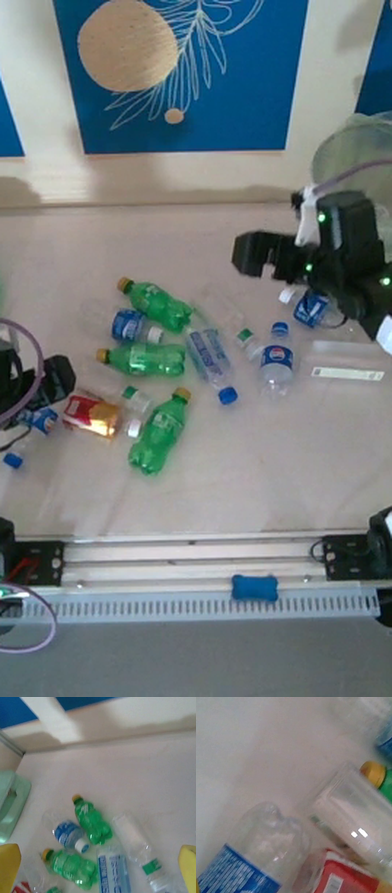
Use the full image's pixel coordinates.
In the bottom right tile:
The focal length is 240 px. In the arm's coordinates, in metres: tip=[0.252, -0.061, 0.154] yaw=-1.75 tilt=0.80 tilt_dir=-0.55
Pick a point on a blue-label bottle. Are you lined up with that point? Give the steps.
Blue-label bottle: at (239, 887)
Where the gripper would land if it went straight down: (274, 873)
Error right in the picture: about -0.024 m
Error up in the picture: about -0.008 m
Picture right, in the arm's axes = (cos(yaw), sin(yaw)) = (cos(-1.75), sin(-1.75)) = (-0.178, -0.984)
Picture up, in the arm's axes = (-sin(yaw), cos(yaw)) = (0.984, -0.178)
Move = error right * picture right + error up * picture up = -0.024 * (-0.178, -0.984) + (-0.008) * (0.984, -0.178) = (-0.004, 0.025) m
New position = tip + move = (0.252, -0.061) + (-0.004, 0.025) = (0.248, -0.036) m
Distance to move = sqrt((-0.004)^2 + 0.025^2) = 0.025 m
Lined up (within 0.02 m)? 0.025 >= 0.02, so no
